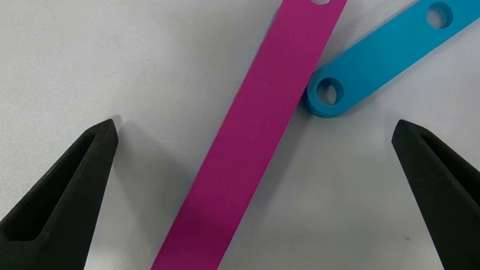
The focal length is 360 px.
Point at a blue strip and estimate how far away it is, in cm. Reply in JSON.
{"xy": [423, 31], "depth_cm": 13.1}
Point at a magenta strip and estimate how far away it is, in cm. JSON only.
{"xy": [252, 139], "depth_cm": 11.9}
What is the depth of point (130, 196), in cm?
13.3
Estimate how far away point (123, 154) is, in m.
0.133
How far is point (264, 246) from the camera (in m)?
0.135
